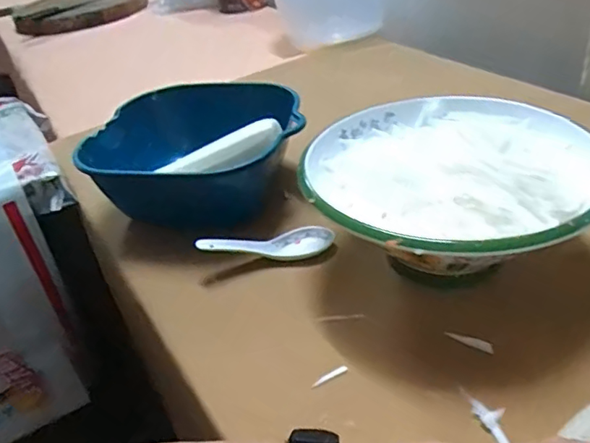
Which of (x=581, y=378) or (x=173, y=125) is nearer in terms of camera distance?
(x=581, y=378)

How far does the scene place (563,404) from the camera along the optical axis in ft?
1.182

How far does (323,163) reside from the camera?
0.474 meters

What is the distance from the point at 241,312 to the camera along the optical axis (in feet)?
1.495

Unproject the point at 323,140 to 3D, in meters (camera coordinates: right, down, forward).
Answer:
(0.026, -0.073, 0.489)

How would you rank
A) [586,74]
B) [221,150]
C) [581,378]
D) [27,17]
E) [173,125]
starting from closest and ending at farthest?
[581,378], [221,150], [173,125], [586,74], [27,17]

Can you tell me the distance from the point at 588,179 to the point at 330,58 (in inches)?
19.35

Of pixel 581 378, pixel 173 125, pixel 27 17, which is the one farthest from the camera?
pixel 27 17

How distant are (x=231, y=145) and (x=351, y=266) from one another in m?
0.169

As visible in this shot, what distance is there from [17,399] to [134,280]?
36.6cm

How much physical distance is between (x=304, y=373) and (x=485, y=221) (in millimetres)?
170

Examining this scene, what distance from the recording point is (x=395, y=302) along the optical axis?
448 mm

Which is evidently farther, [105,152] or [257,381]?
[105,152]

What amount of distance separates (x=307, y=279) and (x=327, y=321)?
0.052 meters

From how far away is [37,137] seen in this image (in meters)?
0.737

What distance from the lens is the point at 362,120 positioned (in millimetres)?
518

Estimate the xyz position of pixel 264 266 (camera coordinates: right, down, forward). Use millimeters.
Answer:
(-27, 41, 499)

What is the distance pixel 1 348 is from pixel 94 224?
0.246 m

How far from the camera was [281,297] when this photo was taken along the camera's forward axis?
0.463 metres

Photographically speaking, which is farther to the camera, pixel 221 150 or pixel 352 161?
pixel 221 150

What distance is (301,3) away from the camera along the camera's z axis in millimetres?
985

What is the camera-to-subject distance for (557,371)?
379 mm

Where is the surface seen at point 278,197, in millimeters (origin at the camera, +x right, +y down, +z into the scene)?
(-18, -25, 588)
